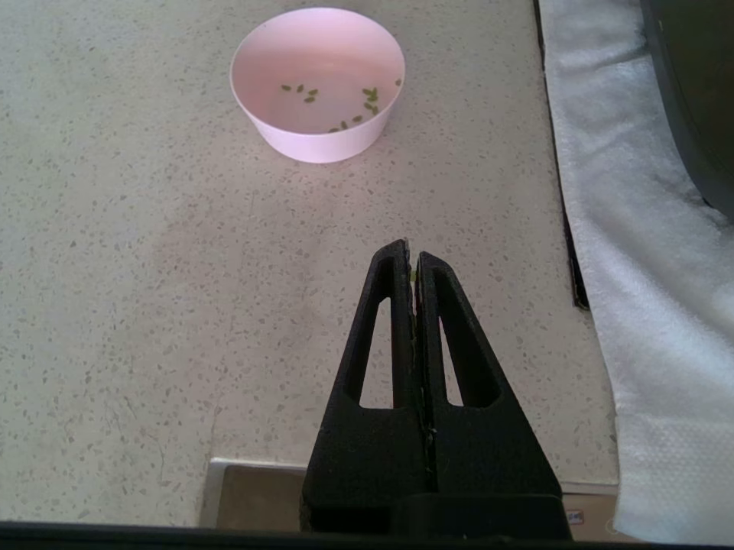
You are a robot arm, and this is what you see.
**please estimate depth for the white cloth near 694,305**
315mm

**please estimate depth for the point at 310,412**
289mm

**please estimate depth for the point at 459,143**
378mm

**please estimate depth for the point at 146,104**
386mm

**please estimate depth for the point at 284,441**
283mm

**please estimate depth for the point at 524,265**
333mm

